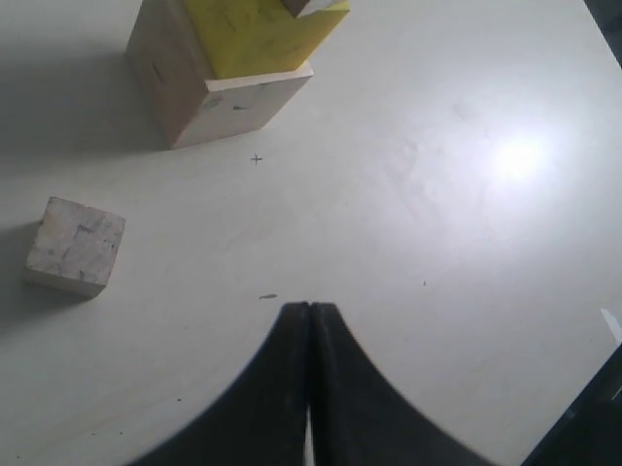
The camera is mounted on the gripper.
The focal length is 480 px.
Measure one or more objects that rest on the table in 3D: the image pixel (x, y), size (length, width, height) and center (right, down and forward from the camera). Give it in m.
small wooden cube: [75, 248]; [0.040, 0.038, 0.040]; [-0.129, 0.011, 0.261] m

